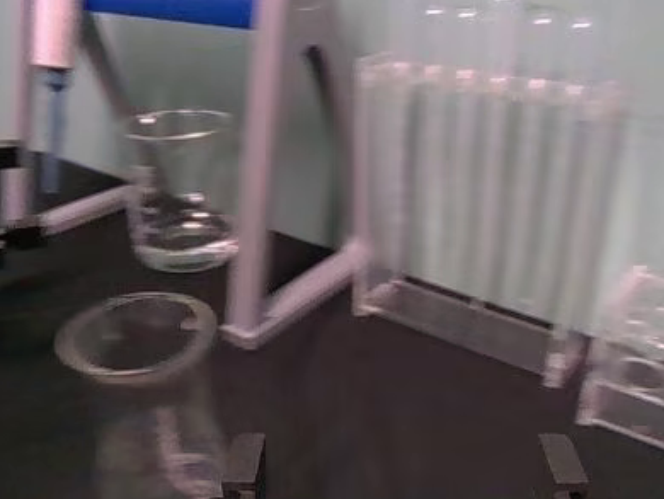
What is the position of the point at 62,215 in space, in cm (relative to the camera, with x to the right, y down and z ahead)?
(-25.5, -3.2, 64.9)

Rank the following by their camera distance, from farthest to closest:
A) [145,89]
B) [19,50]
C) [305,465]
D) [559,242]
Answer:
[145,89], [19,50], [559,242], [305,465]

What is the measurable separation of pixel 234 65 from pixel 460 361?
339 millimetres

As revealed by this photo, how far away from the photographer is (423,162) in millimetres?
500

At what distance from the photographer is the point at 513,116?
44.2cm

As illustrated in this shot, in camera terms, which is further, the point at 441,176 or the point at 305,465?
the point at 441,176

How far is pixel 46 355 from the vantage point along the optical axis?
46.2 centimetres

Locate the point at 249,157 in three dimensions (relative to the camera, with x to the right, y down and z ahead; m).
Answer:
(-0.053, -0.059, 0.435)

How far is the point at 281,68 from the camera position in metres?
0.42

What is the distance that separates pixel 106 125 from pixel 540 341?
0.54 metres

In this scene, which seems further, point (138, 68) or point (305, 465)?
point (138, 68)

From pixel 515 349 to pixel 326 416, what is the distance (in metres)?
0.14

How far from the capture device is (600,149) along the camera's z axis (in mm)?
414

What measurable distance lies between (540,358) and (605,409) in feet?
0.19

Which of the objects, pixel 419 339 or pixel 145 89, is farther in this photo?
pixel 145 89

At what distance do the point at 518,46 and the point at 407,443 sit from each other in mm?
237

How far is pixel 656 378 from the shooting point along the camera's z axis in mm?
412

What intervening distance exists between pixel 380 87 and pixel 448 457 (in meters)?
0.23

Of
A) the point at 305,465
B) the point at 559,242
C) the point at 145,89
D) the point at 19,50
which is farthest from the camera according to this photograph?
the point at 145,89

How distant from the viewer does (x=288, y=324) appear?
1.597ft

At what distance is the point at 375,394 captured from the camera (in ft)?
1.36

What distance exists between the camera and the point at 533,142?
44.1 centimetres

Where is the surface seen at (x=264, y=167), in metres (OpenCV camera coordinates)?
(-0.042, -0.052, 0.432)
